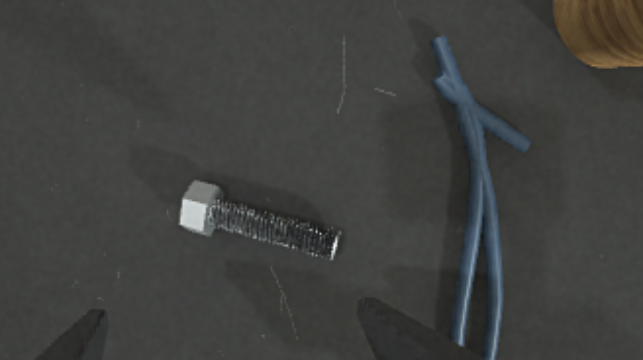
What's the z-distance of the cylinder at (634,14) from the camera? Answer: I'd estimate 0.093 meters.
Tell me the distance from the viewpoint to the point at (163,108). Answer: Maybe 0.177 meters.
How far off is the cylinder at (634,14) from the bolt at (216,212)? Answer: 0.153 meters
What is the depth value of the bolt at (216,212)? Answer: Looks like 0.167 meters.
